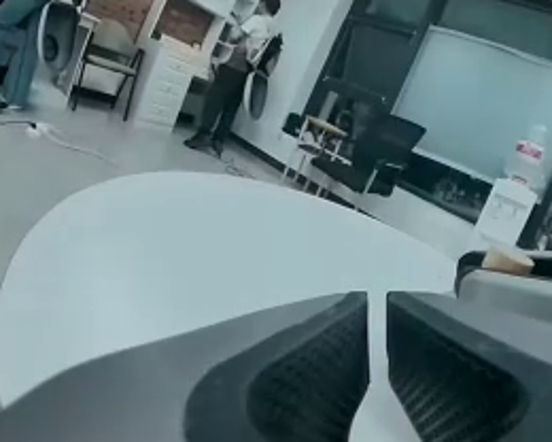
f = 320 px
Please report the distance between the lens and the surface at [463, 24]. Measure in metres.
2.27 meters
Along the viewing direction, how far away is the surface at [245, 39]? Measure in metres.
2.66 meters
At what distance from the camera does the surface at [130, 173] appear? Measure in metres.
1.96 meters
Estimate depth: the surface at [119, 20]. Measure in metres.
2.67 meters
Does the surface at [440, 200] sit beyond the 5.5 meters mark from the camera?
no
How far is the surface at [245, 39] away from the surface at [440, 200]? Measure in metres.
2.31 meters
